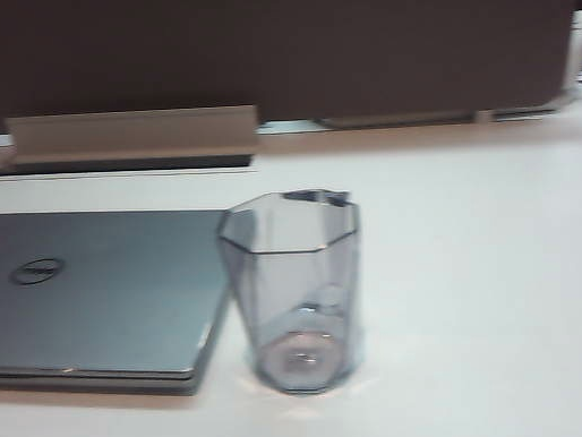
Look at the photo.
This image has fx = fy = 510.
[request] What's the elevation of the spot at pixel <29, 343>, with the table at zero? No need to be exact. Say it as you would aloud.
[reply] two centimetres
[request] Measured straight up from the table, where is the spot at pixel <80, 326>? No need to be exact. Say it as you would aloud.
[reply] two centimetres
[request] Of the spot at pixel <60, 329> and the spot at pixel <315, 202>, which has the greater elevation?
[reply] the spot at pixel <315, 202>
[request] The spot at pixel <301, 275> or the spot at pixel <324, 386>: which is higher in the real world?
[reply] the spot at pixel <301, 275>
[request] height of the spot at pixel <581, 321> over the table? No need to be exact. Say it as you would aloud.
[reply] zero centimetres
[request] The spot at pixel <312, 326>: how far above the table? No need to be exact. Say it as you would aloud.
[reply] five centimetres
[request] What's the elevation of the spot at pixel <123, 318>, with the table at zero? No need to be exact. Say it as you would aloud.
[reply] two centimetres
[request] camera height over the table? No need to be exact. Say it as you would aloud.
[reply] twenty-three centimetres
